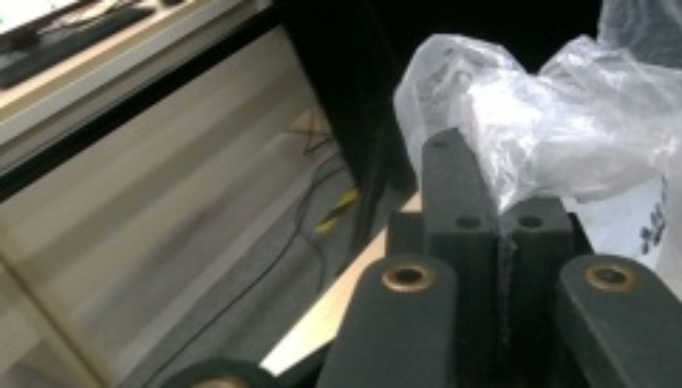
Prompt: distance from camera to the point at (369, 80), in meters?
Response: 1.60 m.

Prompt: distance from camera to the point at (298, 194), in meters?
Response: 2.15 m.

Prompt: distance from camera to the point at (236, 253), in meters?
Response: 1.97 m.

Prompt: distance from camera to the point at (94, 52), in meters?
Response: 1.50 m.

